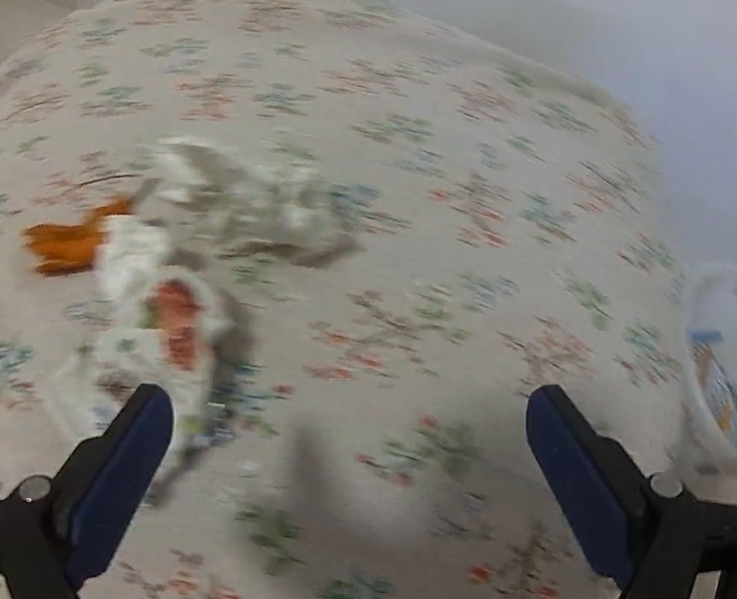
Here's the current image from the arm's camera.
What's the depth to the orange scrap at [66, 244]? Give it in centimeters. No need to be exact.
~20 centimeters
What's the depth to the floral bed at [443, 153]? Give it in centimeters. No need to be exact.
~30 centimeters
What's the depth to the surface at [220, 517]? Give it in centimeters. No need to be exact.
~17 centimeters
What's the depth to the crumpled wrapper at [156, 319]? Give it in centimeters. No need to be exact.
~19 centimeters
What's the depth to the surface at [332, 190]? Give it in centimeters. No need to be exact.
~27 centimeters
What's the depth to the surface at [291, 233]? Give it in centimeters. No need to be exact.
~21 centimeters
